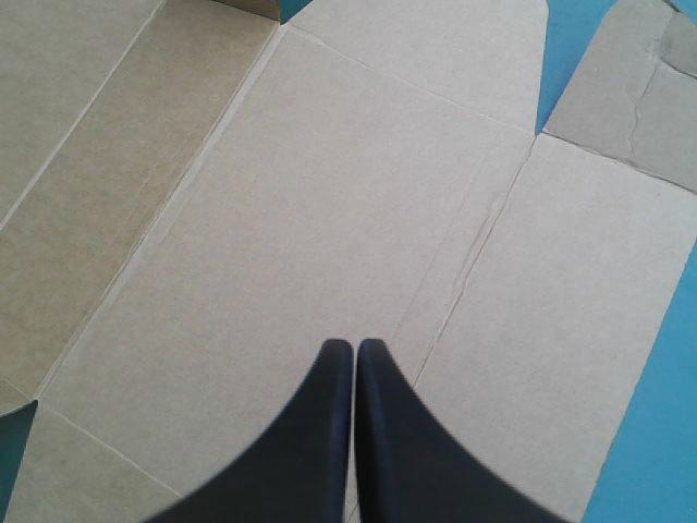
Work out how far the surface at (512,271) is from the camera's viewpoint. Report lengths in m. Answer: 0.302 metres
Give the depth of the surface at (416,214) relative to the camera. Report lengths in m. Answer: 0.320 metres
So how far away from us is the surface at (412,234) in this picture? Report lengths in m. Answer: 0.316 metres
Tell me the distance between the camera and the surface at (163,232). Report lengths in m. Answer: 0.338 metres
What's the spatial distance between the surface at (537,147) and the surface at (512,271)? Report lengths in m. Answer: 0.078 metres
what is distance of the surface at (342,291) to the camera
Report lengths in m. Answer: 0.311 metres
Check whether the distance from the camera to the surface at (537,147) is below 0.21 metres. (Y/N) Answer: N
